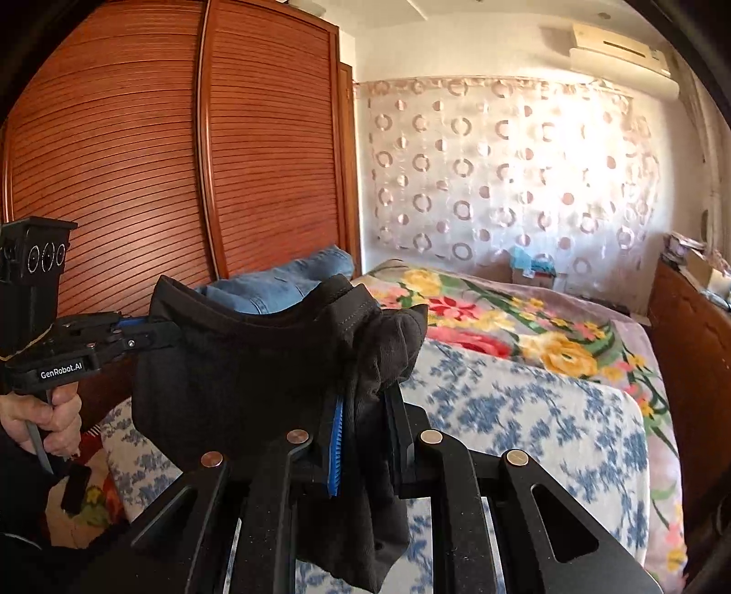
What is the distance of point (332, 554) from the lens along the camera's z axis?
7.6cm

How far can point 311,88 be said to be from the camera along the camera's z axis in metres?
0.918

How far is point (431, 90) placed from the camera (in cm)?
150.5

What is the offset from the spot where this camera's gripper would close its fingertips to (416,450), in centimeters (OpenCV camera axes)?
(1.4, 0.3, -5.6)

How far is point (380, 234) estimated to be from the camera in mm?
2243

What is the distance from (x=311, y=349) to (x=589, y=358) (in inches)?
39.11

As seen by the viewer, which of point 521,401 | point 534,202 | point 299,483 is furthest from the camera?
point 534,202

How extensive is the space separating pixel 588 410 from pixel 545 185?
1.741 metres

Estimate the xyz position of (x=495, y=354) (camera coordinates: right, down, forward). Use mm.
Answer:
(404, 126, 795)

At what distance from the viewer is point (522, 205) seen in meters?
1.570

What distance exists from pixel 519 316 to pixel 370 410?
1.077m

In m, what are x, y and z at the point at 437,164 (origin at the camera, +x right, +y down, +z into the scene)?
(0.523, -1.042, 1.758)

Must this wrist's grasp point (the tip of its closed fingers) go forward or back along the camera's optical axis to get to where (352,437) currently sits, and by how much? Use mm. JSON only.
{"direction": "back", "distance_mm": 35}

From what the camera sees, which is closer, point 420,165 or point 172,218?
point 172,218

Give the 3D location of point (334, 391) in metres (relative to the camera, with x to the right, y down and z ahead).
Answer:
(-0.010, 0.029, 0.102)

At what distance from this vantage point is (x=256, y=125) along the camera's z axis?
0.793 meters

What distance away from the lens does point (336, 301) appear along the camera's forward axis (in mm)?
134

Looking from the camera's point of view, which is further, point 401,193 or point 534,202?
point 401,193

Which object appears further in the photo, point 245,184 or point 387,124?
point 387,124

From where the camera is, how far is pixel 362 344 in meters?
0.121

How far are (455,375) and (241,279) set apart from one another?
312mm

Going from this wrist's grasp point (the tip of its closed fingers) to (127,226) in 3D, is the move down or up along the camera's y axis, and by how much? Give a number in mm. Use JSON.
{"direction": "up", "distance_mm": 280}

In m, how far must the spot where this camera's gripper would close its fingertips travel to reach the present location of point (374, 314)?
0.036

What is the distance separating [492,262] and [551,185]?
705mm

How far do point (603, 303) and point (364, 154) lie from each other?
2071 mm

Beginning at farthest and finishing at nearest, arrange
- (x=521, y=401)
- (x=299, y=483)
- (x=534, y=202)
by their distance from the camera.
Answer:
1. (x=534, y=202)
2. (x=521, y=401)
3. (x=299, y=483)

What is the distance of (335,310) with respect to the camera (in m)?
0.130
